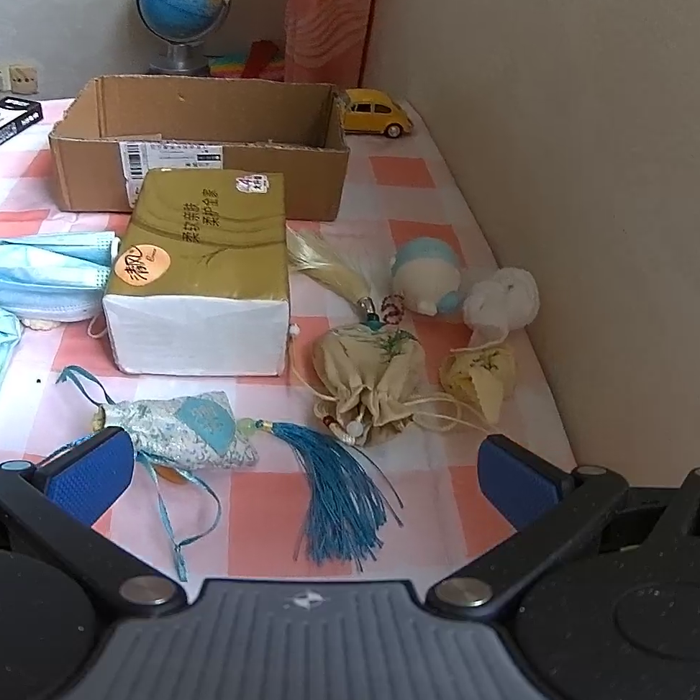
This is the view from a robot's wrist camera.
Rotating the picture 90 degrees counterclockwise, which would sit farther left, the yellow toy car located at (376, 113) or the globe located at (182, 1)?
The globe

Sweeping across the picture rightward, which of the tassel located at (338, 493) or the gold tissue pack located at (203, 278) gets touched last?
The tassel

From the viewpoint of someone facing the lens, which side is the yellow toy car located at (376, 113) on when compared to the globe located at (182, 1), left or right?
Left

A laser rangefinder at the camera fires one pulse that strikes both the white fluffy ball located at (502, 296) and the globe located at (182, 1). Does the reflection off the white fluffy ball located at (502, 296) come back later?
No

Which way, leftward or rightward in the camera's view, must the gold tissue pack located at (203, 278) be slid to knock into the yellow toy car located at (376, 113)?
Rightward

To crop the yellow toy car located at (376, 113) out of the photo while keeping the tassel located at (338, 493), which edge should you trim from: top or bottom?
Top

